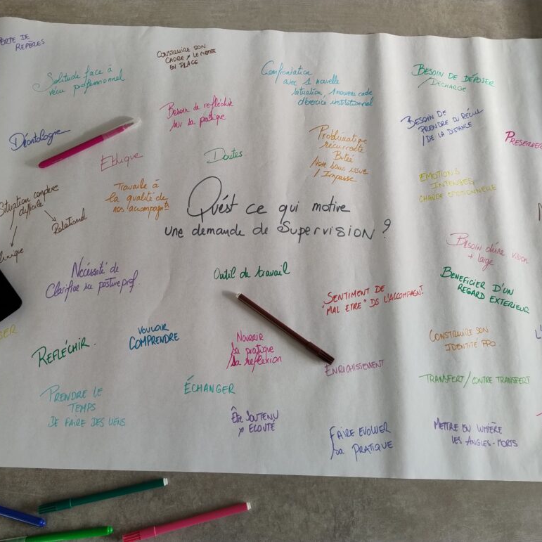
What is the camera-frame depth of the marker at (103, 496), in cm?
57.3
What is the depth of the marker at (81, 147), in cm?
71.1
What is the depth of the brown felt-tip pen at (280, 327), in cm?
63.6
